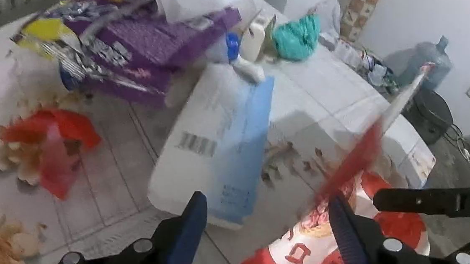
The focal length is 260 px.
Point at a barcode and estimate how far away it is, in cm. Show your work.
Position in the image: (194, 143)
Edge pixels: (180, 138), (215, 150)
Size in pixels = √((215 − 180)² + (150 − 138)²) = 37 px
Real size ≈ 2.6 cm
Depth = focal length × real size / size in pixels = 260 × 2.6 / 37 = 18.3 cm
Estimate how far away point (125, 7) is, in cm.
17.0
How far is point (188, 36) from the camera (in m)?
0.184
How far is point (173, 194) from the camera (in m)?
0.152
